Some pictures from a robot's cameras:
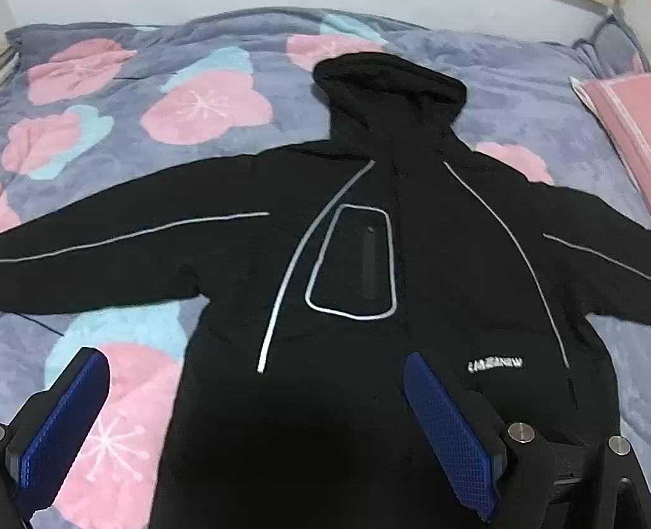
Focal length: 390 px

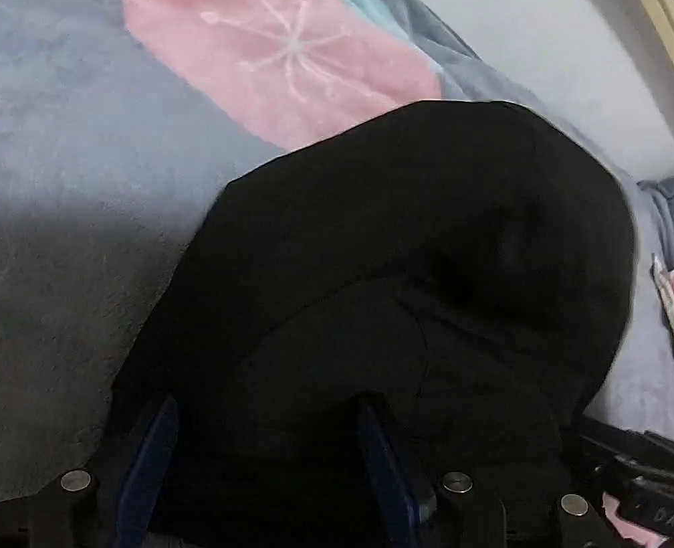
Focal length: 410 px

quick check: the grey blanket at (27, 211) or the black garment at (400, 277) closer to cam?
Comparing how far the grey blanket at (27, 211) and the black garment at (400, 277) are from the camera, the nearer is the grey blanket.
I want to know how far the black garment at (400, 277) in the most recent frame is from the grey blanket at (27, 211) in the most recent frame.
Measured in 3D, the distance from the black garment at (400, 277) in the most recent frame to the grey blanket at (27, 211) in the most recent frame is 11.6 cm.
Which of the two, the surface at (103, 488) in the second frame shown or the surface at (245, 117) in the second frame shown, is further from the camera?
Of the surface at (103, 488) in the second frame shown and the surface at (245, 117) in the second frame shown, the one farther from the camera is the surface at (245, 117) in the second frame shown.
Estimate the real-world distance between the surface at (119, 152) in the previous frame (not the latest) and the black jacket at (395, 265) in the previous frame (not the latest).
A string stretched from the surface at (119, 152) in the previous frame (not the latest) to the black jacket at (395, 265) in the previous frame (not the latest) would measure 50.3 cm.
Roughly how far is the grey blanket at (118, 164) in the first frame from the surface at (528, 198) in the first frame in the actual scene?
Straight-line distance, the grey blanket at (118, 164) in the first frame to the surface at (528, 198) in the first frame: 71.1 cm.
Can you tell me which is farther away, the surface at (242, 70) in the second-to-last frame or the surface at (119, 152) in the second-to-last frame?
Of the surface at (242, 70) in the second-to-last frame and the surface at (119, 152) in the second-to-last frame, the one sitting further away is the surface at (242, 70) in the second-to-last frame.
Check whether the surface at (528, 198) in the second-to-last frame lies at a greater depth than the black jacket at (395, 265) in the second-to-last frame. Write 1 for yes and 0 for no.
1
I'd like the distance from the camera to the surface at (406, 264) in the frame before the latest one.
The camera depth at the surface at (406, 264) in the frame before the latest one is 52.7 cm.
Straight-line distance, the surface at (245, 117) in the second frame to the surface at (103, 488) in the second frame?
The vector from the surface at (245, 117) in the second frame to the surface at (103, 488) in the second frame has a length of 14.3 cm.
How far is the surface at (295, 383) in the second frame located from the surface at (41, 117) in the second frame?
The Euclidean distance from the surface at (295, 383) in the second frame to the surface at (41, 117) in the second frame measures 11.6 cm.
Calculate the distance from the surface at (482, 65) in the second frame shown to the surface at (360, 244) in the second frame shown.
The straight-line distance between the surface at (482, 65) in the second frame shown and the surface at (360, 244) in the second frame shown is 33.5 cm.
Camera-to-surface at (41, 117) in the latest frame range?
Along the camera's viewing axis, the surface at (41, 117) in the latest frame is 10.0 cm out.
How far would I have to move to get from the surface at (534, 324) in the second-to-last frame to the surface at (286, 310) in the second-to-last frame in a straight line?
The vector from the surface at (534, 324) in the second-to-last frame to the surface at (286, 310) in the second-to-last frame has a length of 34.0 cm.
